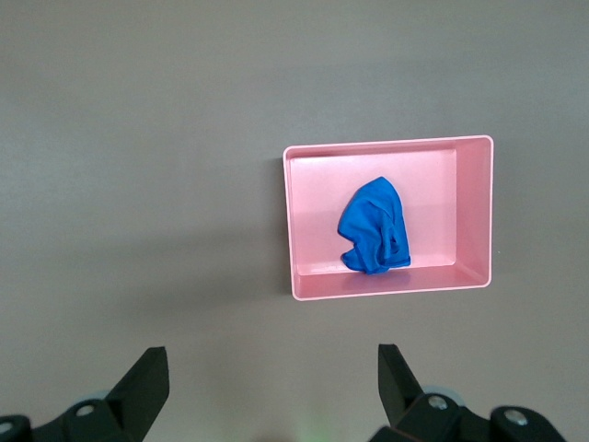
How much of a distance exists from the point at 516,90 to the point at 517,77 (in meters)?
0.022

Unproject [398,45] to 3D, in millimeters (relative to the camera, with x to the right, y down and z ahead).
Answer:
(173, -303, 605)

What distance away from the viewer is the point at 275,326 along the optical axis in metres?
0.678

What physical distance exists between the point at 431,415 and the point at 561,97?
2.411 feet

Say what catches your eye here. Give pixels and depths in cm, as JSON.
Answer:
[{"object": "blue rag", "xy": [375, 226], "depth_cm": 62.1}]

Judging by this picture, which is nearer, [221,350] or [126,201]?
[126,201]

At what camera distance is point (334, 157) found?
63.2 cm

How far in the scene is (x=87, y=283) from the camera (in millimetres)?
656

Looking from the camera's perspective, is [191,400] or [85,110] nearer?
[85,110]

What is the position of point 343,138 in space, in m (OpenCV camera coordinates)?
(0.083, -0.148, 0.628)

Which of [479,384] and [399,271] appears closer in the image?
[399,271]

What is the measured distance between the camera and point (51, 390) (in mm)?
687

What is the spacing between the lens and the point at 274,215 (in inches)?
25.39

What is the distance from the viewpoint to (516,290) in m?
0.679

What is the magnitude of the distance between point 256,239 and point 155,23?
40.4cm

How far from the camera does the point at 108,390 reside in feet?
2.263

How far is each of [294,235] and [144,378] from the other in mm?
530

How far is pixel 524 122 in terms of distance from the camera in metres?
0.630
